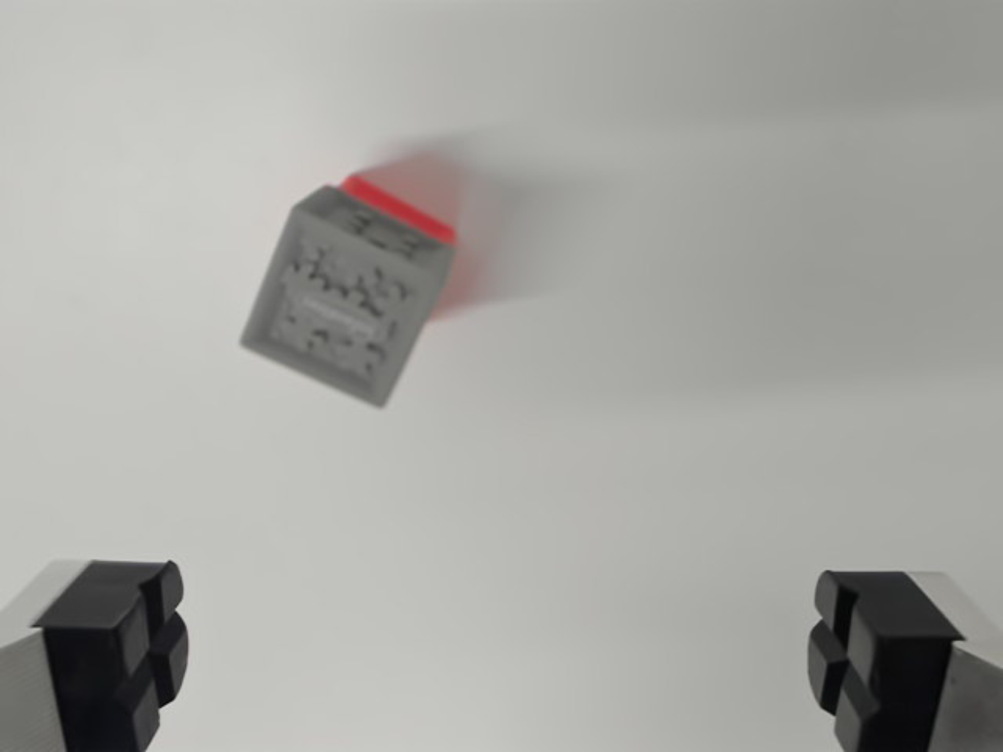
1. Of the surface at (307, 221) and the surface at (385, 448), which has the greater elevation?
The surface at (307, 221) is higher.
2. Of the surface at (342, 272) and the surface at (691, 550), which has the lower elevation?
It's the surface at (691, 550).
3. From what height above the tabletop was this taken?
It's 370 mm up.
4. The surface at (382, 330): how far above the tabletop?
Its height is 105 mm.
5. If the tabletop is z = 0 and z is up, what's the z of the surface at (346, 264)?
It's 103 mm up.
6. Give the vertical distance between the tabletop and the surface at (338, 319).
Its height is 105 mm.
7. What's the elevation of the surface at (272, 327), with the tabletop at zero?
Its height is 104 mm.
